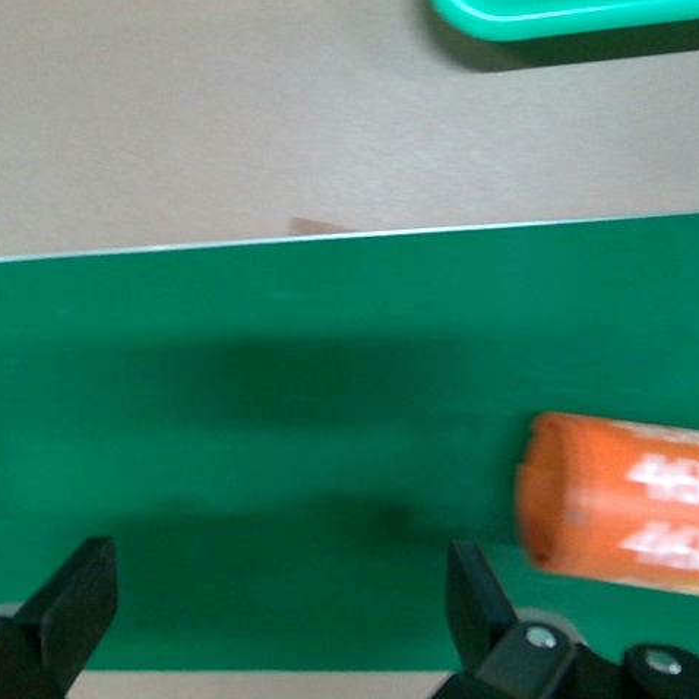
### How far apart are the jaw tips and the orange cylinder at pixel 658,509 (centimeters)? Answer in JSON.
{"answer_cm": 10.0}

